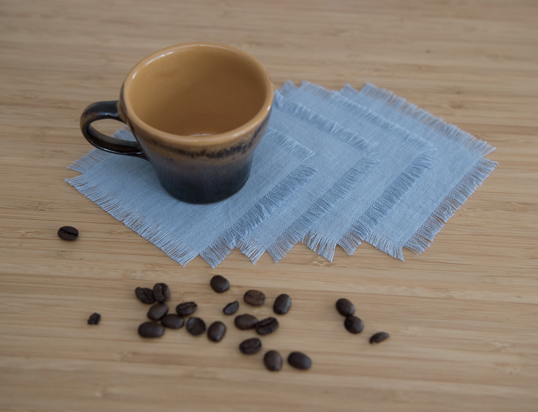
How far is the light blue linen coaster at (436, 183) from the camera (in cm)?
38.6
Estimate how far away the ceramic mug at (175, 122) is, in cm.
35.2
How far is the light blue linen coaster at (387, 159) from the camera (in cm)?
38.6
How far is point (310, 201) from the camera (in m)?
0.382
